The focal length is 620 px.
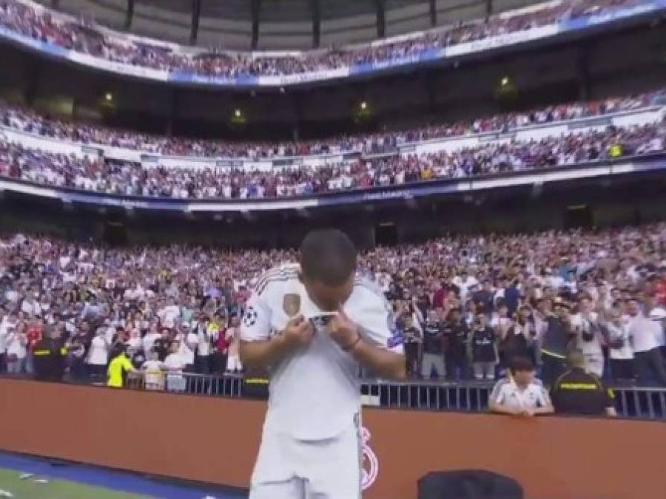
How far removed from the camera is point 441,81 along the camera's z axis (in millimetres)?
34236

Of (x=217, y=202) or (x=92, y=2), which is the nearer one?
(x=217, y=202)

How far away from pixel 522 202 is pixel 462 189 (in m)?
3.57

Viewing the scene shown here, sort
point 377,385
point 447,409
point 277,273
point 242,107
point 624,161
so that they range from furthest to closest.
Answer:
point 242,107, point 624,161, point 377,385, point 447,409, point 277,273

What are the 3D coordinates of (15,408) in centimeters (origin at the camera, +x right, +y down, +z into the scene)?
(-526, 264, 1017)

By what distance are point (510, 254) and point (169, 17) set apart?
102 feet

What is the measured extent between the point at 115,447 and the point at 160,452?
89cm

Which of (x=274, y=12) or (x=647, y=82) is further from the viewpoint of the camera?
(x=274, y=12)

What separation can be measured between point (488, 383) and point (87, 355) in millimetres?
8528

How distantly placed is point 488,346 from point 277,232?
75.3ft

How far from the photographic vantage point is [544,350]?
10207 mm

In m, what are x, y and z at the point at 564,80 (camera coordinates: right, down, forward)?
(11.49, -8.40, 31.30)

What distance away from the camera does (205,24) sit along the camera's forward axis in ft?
138

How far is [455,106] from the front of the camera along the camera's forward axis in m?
34.2

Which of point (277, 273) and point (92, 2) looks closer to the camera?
point (277, 273)

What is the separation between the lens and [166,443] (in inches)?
334

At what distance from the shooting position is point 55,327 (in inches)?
515

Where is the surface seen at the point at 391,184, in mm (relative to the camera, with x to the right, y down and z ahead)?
(2706, -3004, 28882)

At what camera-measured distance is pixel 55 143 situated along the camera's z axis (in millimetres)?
31550

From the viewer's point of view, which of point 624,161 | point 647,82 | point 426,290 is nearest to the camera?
point 426,290

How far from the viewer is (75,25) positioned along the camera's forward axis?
3672 cm

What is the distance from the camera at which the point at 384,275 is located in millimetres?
20187

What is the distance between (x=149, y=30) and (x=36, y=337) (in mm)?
32100
